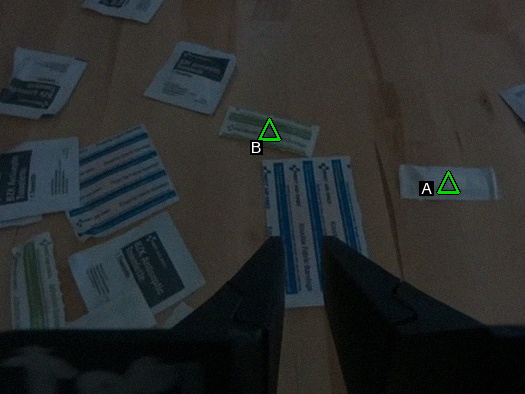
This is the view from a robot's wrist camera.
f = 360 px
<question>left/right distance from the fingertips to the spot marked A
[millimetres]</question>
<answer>Right: 93 mm.</answer>
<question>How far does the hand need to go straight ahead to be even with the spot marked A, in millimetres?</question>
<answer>108 mm.</answer>
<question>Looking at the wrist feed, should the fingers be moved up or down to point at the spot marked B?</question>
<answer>Up.</answer>
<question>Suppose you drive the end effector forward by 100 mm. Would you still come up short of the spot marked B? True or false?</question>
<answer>True.</answer>
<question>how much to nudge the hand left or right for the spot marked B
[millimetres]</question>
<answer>Left: 15 mm.</answer>
